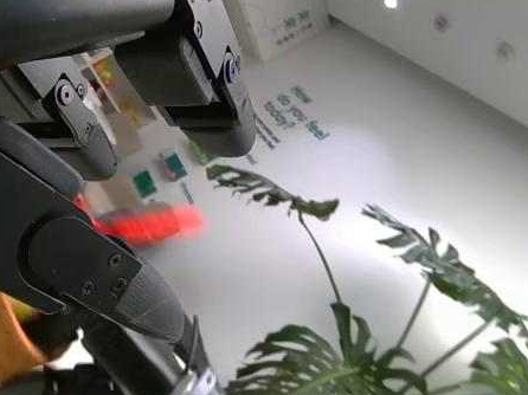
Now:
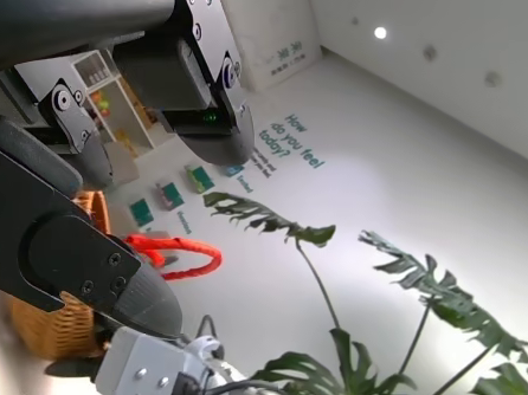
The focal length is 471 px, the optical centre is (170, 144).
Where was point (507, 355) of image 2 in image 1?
[506, 329]
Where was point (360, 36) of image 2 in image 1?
[369, 4]
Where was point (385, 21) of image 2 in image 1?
out of view
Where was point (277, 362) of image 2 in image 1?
[277, 334]
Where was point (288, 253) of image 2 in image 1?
[290, 226]
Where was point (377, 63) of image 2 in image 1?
[386, 33]
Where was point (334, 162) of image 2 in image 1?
[339, 134]
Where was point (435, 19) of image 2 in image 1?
out of view
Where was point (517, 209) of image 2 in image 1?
[524, 184]
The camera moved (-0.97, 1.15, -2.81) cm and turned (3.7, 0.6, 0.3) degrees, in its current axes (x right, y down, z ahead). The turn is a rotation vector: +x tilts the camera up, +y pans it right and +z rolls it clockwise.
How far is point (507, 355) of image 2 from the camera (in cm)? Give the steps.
Same point in image 1: (506, 329)
Lens distortion: small
With the camera's turn undone = (506, 329) rotated by (-3.7, -0.6, -0.3) degrees = (509, 362)
Shift in y = 362 - 355 = 7 px, too small to triangulate
Depth ≈ 166.2 cm
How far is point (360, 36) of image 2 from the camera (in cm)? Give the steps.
Same point in image 1: (369, 4)
Lens distortion: small
With the camera's turn undone = (369, 4) rotated by (-3.7, -0.6, -0.3) degrees = (359, 36)
Shift in x = 359 - 360 = -1 px, too small to triangulate
Depth ≈ 358.0 cm
